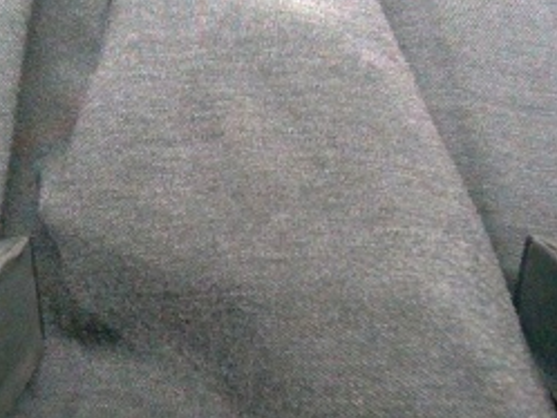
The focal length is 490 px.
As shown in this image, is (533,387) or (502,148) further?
(502,148)

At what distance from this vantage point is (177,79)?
4.27 inches

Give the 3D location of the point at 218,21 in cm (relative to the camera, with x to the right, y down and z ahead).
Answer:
(-1.5, -4.5, 11.7)

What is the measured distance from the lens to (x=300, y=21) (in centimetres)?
11.5

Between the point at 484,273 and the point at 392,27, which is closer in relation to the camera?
the point at 484,273

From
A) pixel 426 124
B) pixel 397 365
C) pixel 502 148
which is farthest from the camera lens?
pixel 502 148

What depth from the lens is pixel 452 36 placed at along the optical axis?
0.151 metres

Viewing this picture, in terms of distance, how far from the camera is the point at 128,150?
3.90 inches

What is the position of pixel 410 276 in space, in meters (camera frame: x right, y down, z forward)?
(0.023, 0.012, 0.089)

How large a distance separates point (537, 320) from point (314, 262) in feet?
0.131

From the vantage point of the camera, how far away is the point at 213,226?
0.093 meters

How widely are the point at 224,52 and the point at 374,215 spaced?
0.167 feet

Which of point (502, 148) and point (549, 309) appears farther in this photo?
point (502, 148)

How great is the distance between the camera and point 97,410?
0.281 feet

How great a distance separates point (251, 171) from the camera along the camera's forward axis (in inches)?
3.83

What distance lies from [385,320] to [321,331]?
0.037 feet

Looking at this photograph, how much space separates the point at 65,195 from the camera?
0.315ft

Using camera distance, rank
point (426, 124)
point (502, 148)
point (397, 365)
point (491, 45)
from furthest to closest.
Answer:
1. point (491, 45)
2. point (502, 148)
3. point (426, 124)
4. point (397, 365)

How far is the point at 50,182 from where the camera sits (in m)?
0.101

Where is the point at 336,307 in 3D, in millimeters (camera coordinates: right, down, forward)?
(10, 18, 88)

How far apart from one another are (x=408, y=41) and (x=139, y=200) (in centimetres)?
10.0

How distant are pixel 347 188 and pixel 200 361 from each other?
0.142 ft
